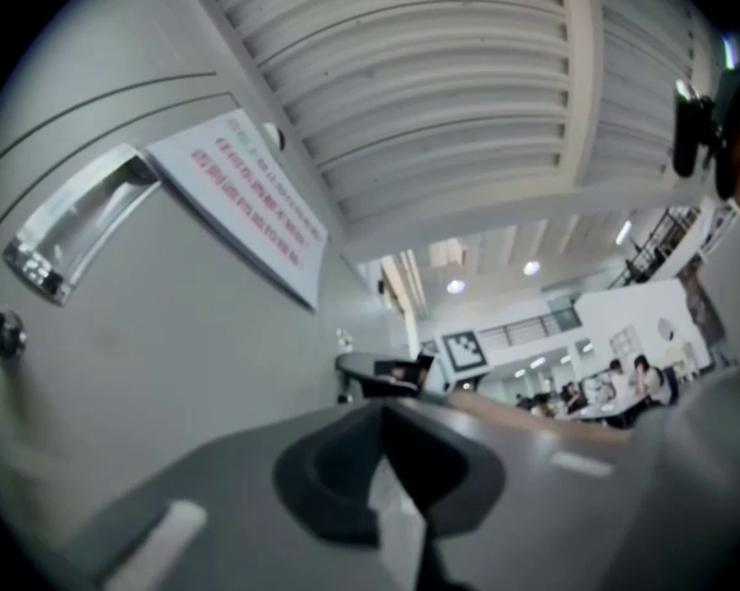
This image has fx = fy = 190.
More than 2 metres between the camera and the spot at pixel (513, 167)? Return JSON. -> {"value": false}
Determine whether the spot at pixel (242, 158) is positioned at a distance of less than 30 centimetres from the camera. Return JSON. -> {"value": true}
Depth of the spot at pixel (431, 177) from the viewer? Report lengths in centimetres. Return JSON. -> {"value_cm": 122.5}
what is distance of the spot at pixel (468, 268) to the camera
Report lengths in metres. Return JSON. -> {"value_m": 5.107}
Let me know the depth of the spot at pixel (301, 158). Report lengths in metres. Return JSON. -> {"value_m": 0.978}
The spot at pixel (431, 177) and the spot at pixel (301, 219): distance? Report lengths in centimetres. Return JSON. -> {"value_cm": 134.4}
